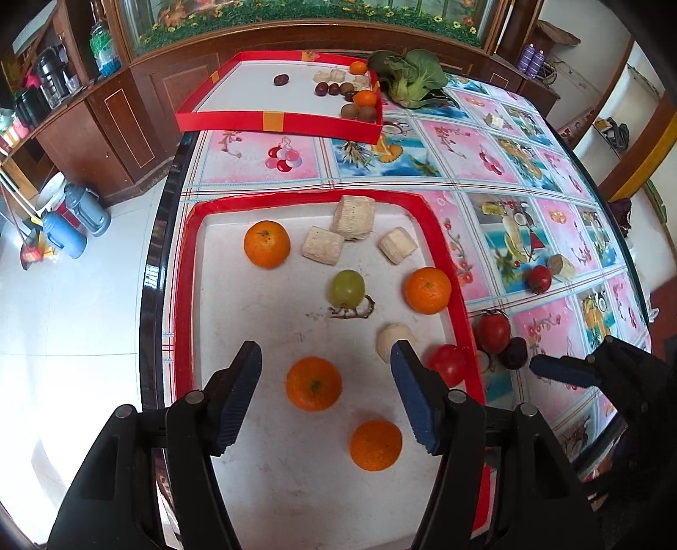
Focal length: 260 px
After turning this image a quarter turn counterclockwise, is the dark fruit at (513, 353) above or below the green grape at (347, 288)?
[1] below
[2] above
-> 2
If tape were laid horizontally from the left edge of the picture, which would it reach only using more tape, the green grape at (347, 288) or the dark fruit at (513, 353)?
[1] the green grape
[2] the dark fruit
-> 2
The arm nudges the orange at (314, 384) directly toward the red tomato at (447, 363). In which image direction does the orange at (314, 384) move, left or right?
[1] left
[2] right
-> 2
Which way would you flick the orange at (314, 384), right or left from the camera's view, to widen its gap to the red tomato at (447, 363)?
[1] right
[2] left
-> 2
